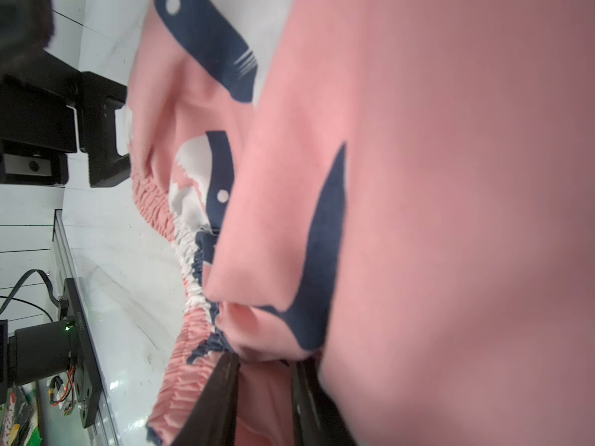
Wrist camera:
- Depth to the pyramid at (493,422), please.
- No pyramid visible.
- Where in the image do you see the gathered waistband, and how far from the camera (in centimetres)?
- (184,248), 10.0 centimeters
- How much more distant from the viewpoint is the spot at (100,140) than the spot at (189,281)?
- Approx. 3.3 centimeters.
